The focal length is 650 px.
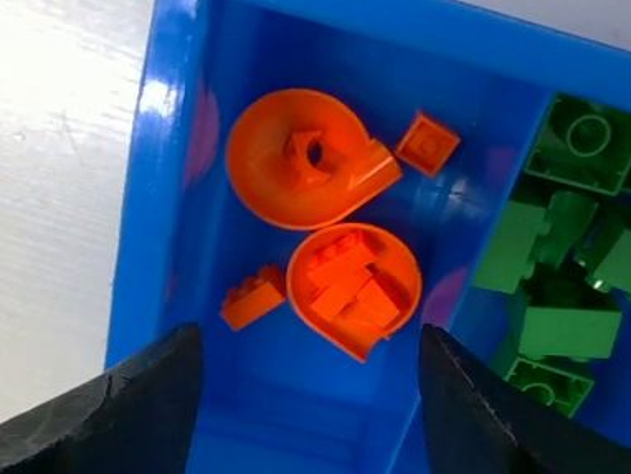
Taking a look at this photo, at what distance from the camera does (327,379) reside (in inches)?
10.69

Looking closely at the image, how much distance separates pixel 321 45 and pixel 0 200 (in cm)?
13.6

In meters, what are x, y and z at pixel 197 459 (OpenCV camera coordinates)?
(-0.046, 0.086, 0.248)

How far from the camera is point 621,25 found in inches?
8.14

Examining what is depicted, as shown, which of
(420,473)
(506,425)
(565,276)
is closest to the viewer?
(506,425)

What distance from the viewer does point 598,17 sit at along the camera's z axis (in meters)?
0.206

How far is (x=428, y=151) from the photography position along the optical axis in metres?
0.217

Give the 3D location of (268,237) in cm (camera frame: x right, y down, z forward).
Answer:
(-1.7, 0.0, 24.3)

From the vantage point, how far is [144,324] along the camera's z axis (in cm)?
16.9

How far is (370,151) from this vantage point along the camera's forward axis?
209mm

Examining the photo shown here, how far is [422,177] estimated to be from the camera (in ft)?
0.754

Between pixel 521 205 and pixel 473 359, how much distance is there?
0.094 m

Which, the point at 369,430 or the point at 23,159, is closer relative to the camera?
the point at 23,159

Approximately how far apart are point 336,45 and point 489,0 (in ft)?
0.166

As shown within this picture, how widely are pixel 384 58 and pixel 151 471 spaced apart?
0.151 meters

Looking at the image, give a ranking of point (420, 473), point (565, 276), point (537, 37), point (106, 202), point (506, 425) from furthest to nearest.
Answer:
point (420, 473) > point (106, 202) > point (565, 276) > point (537, 37) > point (506, 425)

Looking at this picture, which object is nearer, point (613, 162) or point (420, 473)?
point (613, 162)

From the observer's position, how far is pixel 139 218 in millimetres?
155

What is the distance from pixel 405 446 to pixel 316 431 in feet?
0.127

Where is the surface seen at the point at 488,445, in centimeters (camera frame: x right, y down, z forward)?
(2.2, 2.7, 8.1)

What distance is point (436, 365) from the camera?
0.122 m

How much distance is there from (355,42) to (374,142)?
0.033m

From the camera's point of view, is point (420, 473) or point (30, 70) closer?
point (30, 70)
